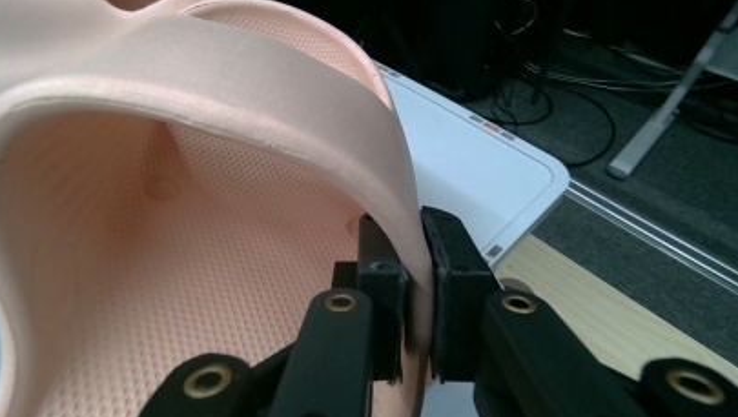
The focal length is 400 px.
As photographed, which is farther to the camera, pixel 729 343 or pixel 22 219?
pixel 729 343

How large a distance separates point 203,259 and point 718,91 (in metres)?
2.188

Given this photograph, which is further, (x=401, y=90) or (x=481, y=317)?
(x=401, y=90)

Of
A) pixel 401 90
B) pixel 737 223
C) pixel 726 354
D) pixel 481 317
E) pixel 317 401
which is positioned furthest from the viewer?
pixel 737 223

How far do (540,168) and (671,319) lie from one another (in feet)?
3.757

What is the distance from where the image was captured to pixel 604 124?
61.82 inches

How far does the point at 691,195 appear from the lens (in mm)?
1335

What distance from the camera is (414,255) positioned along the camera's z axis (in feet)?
0.268

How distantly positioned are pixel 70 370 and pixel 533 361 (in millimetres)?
109

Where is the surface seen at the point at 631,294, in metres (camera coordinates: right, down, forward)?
(0.753, 0.246, 1.134)

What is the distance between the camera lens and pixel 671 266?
117.9 centimetres

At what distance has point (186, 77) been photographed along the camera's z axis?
0.223ft

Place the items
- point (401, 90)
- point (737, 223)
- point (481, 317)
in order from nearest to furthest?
point (481, 317) → point (401, 90) → point (737, 223)

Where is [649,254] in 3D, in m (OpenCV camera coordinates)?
(0.857, 0.139, 1.207)

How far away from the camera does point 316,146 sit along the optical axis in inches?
2.83

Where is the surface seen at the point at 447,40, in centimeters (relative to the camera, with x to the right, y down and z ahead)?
(30.3, -64.7, 152.7)

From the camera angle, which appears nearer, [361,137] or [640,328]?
[361,137]

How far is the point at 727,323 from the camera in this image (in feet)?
3.525

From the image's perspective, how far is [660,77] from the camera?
1.750 meters

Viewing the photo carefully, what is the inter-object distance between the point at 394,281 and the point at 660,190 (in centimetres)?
162.2

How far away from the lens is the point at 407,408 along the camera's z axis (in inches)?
3.62

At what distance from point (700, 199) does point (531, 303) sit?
1.662 meters
